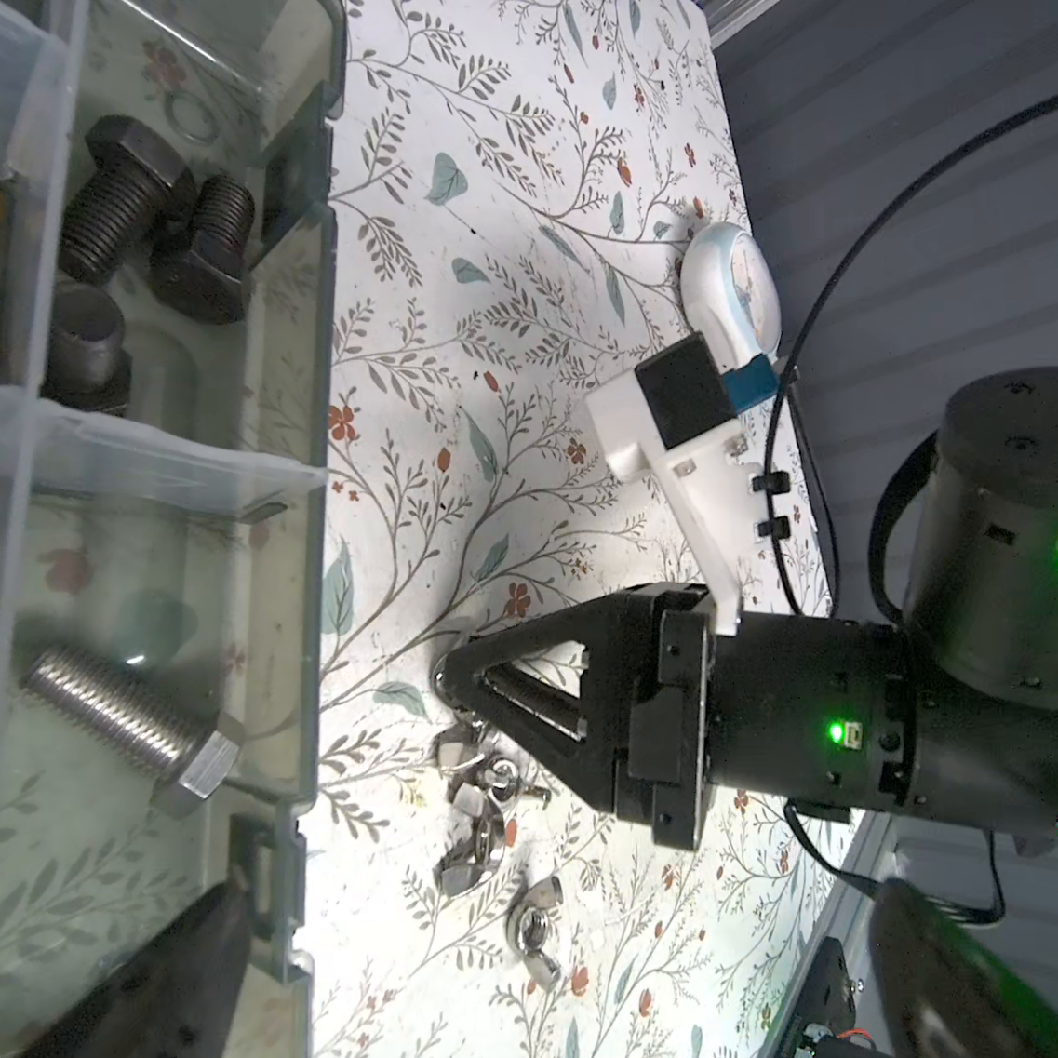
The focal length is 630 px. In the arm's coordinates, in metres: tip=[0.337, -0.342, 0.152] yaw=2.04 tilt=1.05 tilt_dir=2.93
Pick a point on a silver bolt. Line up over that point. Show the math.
Silver bolt: pixel (101, 695)
Going straight down, the gripper lands at: (268, 855)
Offset right in the picture ≈ -0.034 m
Offset up in the picture ≈ 0.036 m
Picture right, in the arm's axes = (cos(yaw), sin(yaw)) = (cos(2.04), sin(2.04)) = (-0.452, 0.892)
Picture up, in the arm's axes = (-sin(yaw), cos(yaw)) = (-0.892, -0.452)
Move = offset right × picture right + offset up × picture up = -0.034 × (-0.452, 0.892) + 0.036 × (-0.892, -0.452) = (-0.017, -0.047) m
Goal = tip + move = (0.337, -0.342) + (-0.017, -0.047) = (0.320, -0.389) m
Length of the move = √((-0.017)² + (-0.047)²) = 0.050 m
Already lined up (within 0.02 m)? 0.050 ≥ 0.02, so no
